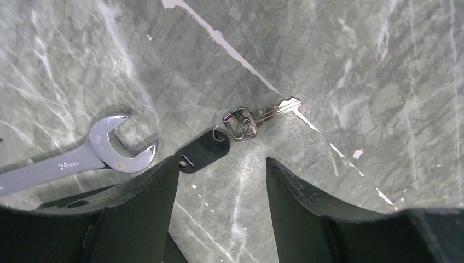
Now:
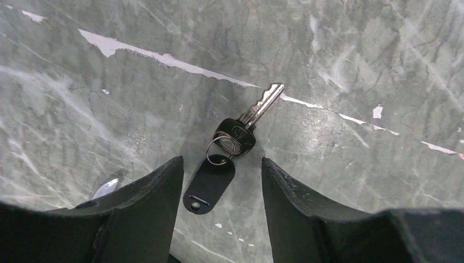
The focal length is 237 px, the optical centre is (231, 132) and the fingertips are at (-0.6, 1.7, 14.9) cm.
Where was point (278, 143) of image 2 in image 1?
[272, 144]
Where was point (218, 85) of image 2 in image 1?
[248, 77]
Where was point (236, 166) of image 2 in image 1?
[231, 147]
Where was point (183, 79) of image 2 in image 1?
[222, 59]
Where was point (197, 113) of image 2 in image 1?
[220, 92]
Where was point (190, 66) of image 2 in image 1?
[234, 51]
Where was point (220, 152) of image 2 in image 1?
[224, 131]
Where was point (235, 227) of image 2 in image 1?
[205, 193]
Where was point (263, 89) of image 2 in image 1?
[283, 98]
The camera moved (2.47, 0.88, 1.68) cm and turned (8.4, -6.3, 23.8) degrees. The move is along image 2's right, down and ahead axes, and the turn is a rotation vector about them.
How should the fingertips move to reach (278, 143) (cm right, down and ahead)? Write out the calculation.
Match in image 1: (272, 144)
Lens distortion: small
Without the rotation = (272, 144) rotated by (-8.4, 6.3, -23.8) degrees = (308, 155)
Parallax in x = 308 - 278 = 30 px
Pixels from centre = 308 - 231 = 77 px
Depth = (focal length · move right - pixels from centre · move ahead) / parallax = (237 · 2.47 - 77 · 1.68) / 30 = (585.39 - 129.36) / 30 = 456.03 / 30 = 15.2 cm
Right of the camera = (x - centre x) · depth / focal length = (278 - 231) · 15.2 / 237 = 3.0 cm
Down from the camera = (y - centre y) · depth / focal length = (143 - 132) · 15.2 / 237 = 0.7 cm
Offset = (right, down, depth) - fingertips = (3.0, 0.7, 15.2) - (-0.6, 1.7, 14.9) = (3.6, -1.0, 0.3) cm
Between the fingers? maybe
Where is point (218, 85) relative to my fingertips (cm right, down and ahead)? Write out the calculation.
Match in image 1: (248, 77)
Lens distortion: small
Without the rotation = (248, 77) rotated by (-8.4, 6.3, -23.8) degrees = (257, 104)
Parallax in x = 257 - 218 = 39 px
Pixels from centre = 257 - 231 = 26 px
Depth = (focal length · move right - pixels from centre · move ahead) / parallax = (237 · 2.47 - 26 · 1.68) / 39 = (585.39 - 43.68) / 39 = 541.71 / 39 = 13.9 cm
Right of the camera = (x - centre x) · depth / focal length = (218 - 231) · 13.9 / 237 = -0.8 cm
Down from the camera = (y - centre y) · depth / focal length = (85 - 132) · 13.9 / 237 = -2.8 cm
Offset = (right, down, depth) - fingertips = (-0.8, -2.8, 13.9) - (-0.6, 1.7, 14.9) = (-0.2, -4.5, -1.0) cm
Between the fingers? no
